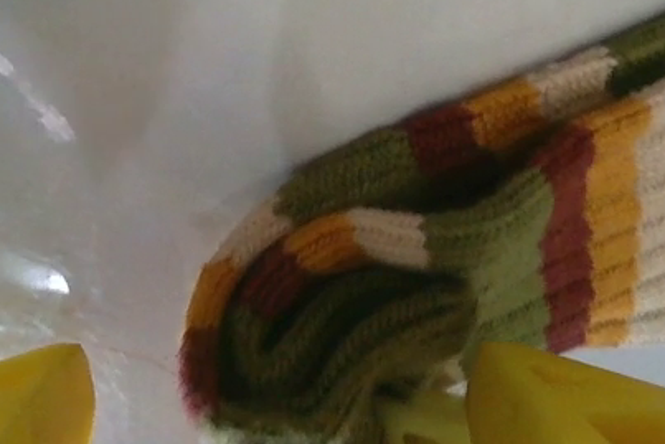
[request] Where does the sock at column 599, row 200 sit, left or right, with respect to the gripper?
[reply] Right, as far as I can tell.
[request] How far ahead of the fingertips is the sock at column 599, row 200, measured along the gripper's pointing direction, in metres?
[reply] 0.015 metres.
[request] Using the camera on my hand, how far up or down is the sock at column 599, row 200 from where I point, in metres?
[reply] Offset is 0.020 metres up.
